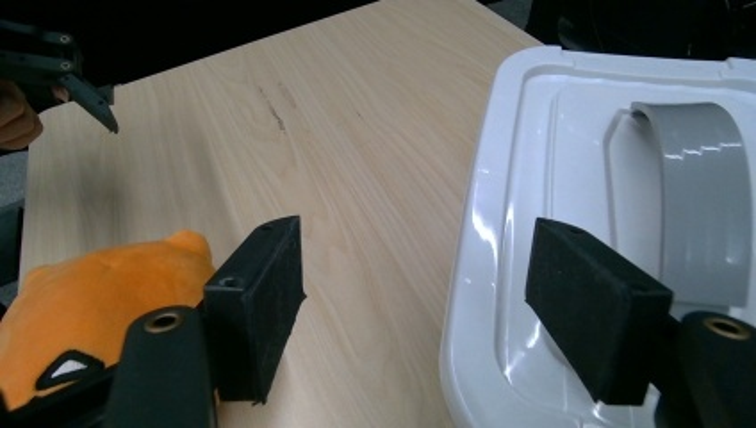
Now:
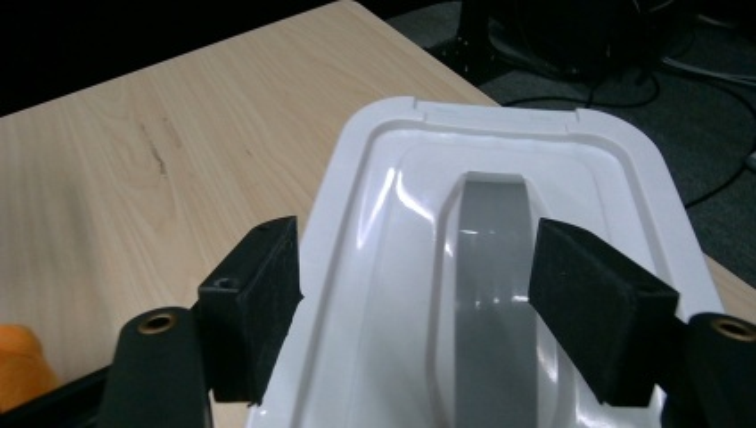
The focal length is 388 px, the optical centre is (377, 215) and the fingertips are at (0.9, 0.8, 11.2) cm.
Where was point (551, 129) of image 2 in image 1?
[704, 75]
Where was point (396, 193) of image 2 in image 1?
[552, 127]
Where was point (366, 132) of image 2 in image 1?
[520, 75]
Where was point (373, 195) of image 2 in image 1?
[531, 127]
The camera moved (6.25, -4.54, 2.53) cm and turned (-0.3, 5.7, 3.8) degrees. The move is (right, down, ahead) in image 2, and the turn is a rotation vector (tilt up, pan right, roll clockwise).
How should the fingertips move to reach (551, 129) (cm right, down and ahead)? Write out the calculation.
In image 1: (704, 75)
Lens distortion: small
Corrected for the turn = (704, 75) rotated by (0.3, -5.7, -3.8) degrees = (634, 64)
Disparity in x = 634 - 551 = 83 px
Pixels from centre = 634 - 377 = 257 px
Depth = (focal length · move right - pixels from centre · move ahead) / disparity = (388 · 6.25 - 257 · 2.53) / 83 = (2425 - 650.21) / 83 = 1774.79 / 83 = 21.4 cm
Right of the camera ≈ 9.7 cm
Down from the camera ≈ -4.8 cm
Offset = (right, down, depth) - fingertips = (9.7, -4.8, 21.4) - (0.9, 0.8, 11.2) = (8.8, -5.6, 10.2) cm
Is that point where the fingertips would close? no
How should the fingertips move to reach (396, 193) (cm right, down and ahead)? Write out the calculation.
In image 1: (552, 127)
Lens distortion: small
Corrected for the turn = (552, 127) rotated by (0.3, -5.7, -3.8) degrees = (502, 118)
Disparity in x = 502 - 396 = 106 px
Pixels from centre = 502 - 377 = 125 px
Depth = (focal length · move right - pixels from centre · move ahead) / disparity = (388 · 6.25 - 125 · 2.53) / 106 = (2425 - 316.25) / 106 = 2108.75 / 106 = 19.9 cm
Right of the camera = (x - centre x) · depth / focal length = (396 - 377) · 19.9 / 388 = 1.0 cm
Down from the camera = (y - centre y) · depth / focal length = (193 - 215) · 19.9 / 388 = -1.1 cm
Offset = (right, down, depth) - fingertips = (1.0, -1.1, 19.9) - (0.9, 0.8, 11.2) = (0.1, -1.9, 8.7) cm
Is that point where the fingertips would close? no
